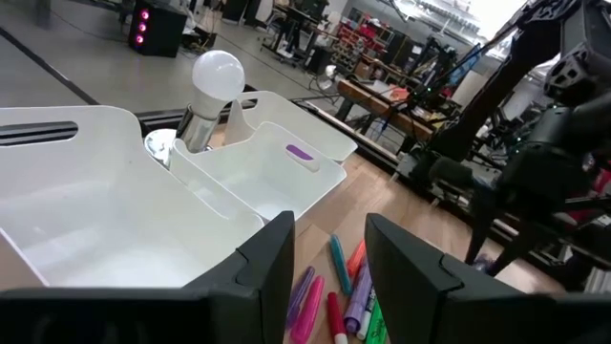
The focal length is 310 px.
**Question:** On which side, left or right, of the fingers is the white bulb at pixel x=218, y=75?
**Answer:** Left

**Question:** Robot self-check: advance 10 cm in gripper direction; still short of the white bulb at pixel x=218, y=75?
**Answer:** Yes

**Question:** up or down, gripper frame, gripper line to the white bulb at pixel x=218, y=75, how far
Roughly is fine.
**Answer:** Up 4 cm

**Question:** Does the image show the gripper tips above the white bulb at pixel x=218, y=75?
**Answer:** No

